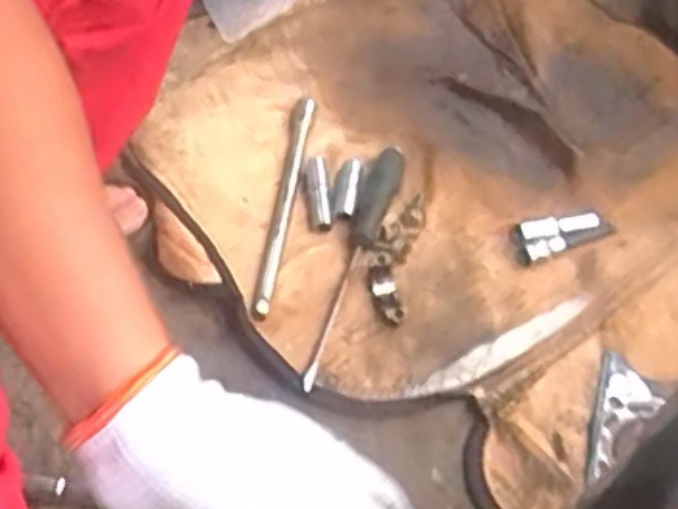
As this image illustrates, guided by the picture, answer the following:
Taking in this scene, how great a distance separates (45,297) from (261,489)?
12.2cm

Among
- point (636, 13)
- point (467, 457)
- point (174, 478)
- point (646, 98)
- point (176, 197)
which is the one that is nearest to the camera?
point (174, 478)

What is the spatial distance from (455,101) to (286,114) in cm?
18.2

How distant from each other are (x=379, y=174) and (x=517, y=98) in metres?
0.199

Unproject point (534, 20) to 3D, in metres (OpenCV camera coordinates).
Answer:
(0.217, -0.259, 0.984)

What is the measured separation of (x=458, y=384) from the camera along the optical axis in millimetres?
737

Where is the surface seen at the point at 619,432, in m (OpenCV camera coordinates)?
(0.227, 0.144, 0.721)

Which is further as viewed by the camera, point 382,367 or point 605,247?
point 605,247

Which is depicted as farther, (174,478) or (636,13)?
(636,13)

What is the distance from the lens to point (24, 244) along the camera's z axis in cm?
37.2

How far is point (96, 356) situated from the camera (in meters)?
0.365

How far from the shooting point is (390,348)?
2.466 ft

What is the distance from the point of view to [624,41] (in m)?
0.981

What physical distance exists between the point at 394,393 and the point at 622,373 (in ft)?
0.635

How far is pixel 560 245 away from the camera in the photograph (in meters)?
0.810

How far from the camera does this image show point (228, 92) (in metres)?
0.876

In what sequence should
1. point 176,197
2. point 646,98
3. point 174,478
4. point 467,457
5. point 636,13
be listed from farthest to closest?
point 636,13
point 646,98
point 176,197
point 467,457
point 174,478

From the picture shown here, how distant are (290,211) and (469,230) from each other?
168 millimetres

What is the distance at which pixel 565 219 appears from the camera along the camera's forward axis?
82.1 centimetres

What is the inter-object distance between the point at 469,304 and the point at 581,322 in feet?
0.316

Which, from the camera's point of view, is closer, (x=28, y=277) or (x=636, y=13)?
(x=28, y=277)

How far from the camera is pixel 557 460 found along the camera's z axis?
2.299 feet

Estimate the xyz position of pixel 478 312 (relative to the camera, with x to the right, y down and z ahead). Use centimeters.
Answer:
(12.3, 5.1, 78.0)
